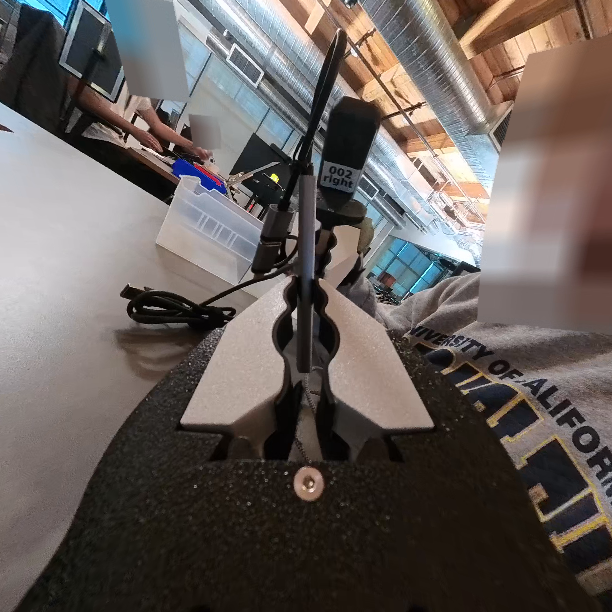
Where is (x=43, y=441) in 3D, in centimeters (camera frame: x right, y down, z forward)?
(-11.3, 5.8, 11.1)

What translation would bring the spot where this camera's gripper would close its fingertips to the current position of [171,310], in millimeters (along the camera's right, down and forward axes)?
(-113, 19, 64)

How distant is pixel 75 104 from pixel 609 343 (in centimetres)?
214.1

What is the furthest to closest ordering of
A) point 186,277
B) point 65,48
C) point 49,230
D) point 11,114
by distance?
1. point 65,48
2. point 11,114
3. point 186,277
4. point 49,230

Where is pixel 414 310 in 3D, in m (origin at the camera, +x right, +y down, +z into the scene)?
(0.196, 0.008, 0.466)

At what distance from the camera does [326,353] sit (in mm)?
366

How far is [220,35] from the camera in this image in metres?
4.671

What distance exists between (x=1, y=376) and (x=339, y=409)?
0.529ft

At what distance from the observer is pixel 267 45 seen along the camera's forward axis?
406.9 centimetres

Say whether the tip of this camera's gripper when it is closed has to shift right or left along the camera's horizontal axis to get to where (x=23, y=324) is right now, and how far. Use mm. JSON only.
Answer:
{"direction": "left", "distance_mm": 164}

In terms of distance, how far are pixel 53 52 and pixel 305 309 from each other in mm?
2244

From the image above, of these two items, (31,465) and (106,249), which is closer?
(31,465)

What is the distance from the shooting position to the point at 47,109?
1388 mm

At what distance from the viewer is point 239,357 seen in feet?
0.272

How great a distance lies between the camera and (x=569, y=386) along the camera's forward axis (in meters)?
0.232

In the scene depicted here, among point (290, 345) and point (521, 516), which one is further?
point (290, 345)

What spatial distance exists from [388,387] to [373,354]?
13mm

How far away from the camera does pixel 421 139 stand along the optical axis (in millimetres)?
4015

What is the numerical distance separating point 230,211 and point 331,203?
17.8 cm

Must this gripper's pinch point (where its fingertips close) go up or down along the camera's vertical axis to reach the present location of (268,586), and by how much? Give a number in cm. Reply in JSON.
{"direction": "down", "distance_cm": 5.7}

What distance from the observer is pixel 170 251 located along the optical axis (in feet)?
1.260

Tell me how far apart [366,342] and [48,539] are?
0.428 feet

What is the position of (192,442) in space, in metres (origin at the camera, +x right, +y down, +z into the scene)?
(-0.027, 0.032, 0.060)

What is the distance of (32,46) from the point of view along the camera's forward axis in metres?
1.318

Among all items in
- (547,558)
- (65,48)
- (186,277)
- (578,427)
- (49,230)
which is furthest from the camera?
(65,48)

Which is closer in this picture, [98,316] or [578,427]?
[98,316]

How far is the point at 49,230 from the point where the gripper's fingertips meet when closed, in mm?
264
